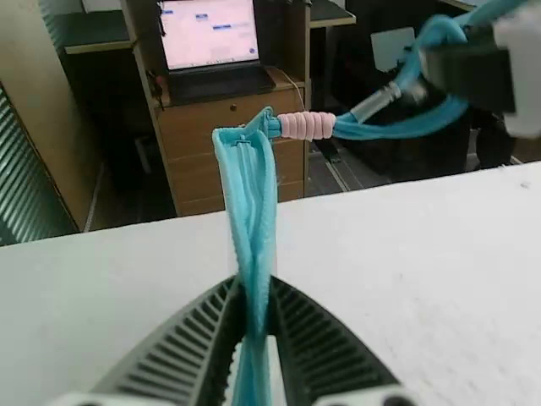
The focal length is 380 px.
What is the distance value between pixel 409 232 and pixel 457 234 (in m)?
0.063

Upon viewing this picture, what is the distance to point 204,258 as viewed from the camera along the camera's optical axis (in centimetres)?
46.5

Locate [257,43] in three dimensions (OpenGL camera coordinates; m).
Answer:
(-0.015, 0.569, -1.423)

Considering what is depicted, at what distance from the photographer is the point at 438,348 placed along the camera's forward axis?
38.7 cm

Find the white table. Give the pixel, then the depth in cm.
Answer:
[406,271], 45.1 cm

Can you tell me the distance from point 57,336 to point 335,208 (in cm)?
35.2

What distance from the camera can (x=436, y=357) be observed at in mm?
380

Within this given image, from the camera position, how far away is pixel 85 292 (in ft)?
1.376

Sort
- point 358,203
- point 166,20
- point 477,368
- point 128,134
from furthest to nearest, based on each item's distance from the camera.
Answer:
point 128,134, point 166,20, point 358,203, point 477,368

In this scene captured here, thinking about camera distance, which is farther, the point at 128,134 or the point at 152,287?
the point at 128,134

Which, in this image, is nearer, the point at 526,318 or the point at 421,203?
the point at 526,318

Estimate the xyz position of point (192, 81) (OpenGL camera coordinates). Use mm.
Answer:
(-239, 402, -1331)

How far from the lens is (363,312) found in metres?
0.409

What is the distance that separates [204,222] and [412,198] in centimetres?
29.1

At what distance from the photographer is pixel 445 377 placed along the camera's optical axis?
367mm

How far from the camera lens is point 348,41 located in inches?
78.27

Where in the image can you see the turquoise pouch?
(252, 194)

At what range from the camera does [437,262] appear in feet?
1.520

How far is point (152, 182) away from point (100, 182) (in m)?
0.285
